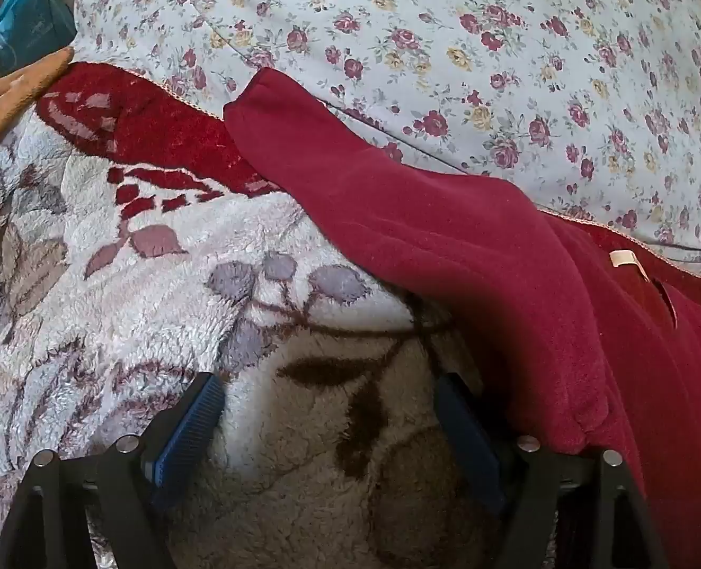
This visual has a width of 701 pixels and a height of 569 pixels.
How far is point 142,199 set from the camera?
0.215 meters

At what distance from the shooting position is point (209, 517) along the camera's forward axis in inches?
2.91

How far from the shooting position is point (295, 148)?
0.841ft

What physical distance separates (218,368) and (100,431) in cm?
5.2

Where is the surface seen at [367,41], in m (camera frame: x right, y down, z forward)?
(0.021, -0.243, 0.259)

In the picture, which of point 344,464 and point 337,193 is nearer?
point 344,464

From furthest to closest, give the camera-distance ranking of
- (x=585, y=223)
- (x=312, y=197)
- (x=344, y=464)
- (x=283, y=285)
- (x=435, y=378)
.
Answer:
1. (x=585, y=223)
2. (x=312, y=197)
3. (x=283, y=285)
4. (x=435, y=378)
5. (x=344, y=464)

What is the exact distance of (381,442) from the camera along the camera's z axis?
0.327 feet

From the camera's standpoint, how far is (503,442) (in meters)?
0.072

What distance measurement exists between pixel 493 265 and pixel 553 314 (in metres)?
0.029

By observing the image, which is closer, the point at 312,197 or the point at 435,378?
the point at 435,378

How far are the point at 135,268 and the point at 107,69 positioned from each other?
0.285m

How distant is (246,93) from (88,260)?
0.223 meters

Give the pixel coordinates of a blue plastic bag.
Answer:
[30, 21]

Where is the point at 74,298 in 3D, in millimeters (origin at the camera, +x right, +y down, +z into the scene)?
(-154, 7, 135)

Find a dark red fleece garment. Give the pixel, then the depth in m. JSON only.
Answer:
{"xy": [488, 264], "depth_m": 0.112}

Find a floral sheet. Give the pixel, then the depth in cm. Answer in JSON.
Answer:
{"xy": [435, 42], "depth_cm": 25.2}

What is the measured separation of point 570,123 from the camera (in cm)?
25.1

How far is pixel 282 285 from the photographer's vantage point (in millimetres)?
147

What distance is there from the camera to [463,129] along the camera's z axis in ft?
0.904
